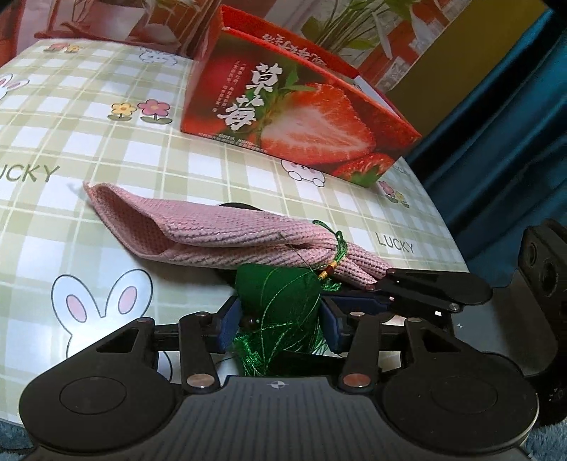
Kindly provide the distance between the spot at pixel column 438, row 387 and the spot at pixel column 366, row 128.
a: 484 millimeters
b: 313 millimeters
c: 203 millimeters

b

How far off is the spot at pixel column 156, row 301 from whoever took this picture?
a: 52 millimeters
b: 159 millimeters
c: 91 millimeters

b

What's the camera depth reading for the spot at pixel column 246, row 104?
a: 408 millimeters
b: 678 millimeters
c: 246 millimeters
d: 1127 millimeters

c

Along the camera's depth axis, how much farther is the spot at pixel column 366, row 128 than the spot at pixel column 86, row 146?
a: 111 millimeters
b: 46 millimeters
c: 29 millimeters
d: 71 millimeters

a

